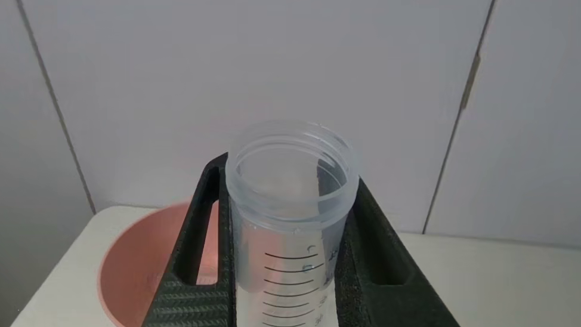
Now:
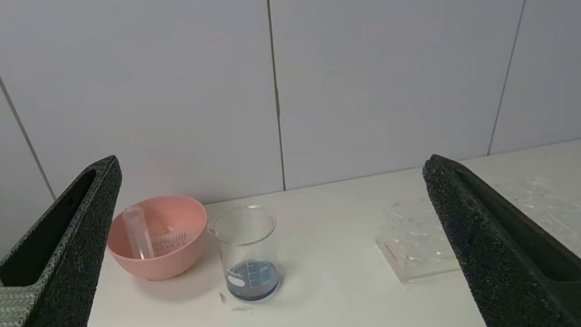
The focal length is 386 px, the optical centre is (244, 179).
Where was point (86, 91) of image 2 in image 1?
[127, 4]
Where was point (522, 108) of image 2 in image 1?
out of view
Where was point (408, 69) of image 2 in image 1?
out of view
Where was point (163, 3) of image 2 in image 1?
out of view
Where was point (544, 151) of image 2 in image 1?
out of view
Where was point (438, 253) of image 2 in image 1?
out of view
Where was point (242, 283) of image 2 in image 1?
out of view
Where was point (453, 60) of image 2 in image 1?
out of view
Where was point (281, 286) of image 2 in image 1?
out of view
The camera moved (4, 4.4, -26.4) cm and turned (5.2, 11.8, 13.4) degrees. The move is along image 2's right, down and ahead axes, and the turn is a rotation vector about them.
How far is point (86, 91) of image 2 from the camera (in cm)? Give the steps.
In image 1: (127, 4)
Lens distortion: small
With the camera's turn undone = (127, 4) rotated by (-5.2, -11.8, -13.4) degrees = (2, 73)
Shift in x = 2 − 86 = -84 px
Pixels from centre = 2 − 244 = -242 px
Depth = (focal length × move right − pixels from centre × move ahead) / shift = (386 × 4 − (-242) × (-26.4)) / (-84) = (1544 − 6388.8) / (-84) = -4844.8 / (-84) = 57.7 cm
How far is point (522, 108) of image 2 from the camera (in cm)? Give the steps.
In image 1: out of view, so can't triangulate
Estimated depth ≈ 68.6 cm
